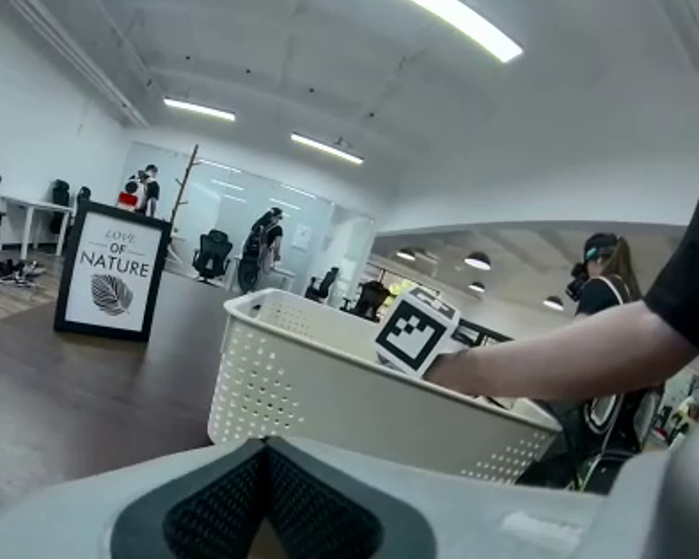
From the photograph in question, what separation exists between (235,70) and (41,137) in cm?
300.3

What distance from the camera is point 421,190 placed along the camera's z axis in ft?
15.203

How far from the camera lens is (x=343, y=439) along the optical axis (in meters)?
0.214

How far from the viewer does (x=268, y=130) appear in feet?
15.435

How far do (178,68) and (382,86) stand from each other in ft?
10.697

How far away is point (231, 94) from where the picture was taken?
157.65 inches

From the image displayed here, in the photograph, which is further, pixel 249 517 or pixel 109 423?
pixel 109 423

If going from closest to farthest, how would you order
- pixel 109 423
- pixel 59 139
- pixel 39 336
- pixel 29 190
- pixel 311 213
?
pixel 109 423
pixel 39 336
pixel 29 190
pixel 59 139
pixel 311 213

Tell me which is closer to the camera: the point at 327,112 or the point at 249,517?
the point at 249,517

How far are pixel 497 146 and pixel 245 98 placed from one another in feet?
13.109

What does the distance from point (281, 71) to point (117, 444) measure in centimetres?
467.6

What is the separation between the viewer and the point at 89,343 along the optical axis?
10.14 inches

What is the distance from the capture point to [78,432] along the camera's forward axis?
13.3 centimetres

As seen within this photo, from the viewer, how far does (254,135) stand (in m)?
4.635

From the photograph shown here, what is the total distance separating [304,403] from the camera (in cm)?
20.9

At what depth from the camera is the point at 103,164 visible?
3296 mm

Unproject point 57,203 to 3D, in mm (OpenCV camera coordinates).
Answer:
(-4082, -1298, 2388)

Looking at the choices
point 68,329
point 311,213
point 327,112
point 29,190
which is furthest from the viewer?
point 311,213

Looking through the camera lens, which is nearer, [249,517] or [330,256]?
[249,517]

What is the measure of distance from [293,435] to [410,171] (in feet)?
17.658

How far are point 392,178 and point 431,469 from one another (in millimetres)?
5631

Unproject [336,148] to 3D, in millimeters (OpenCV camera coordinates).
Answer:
(-139, -2145, 4280)

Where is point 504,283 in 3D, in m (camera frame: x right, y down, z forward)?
(2.952, 0.025, 5.095)
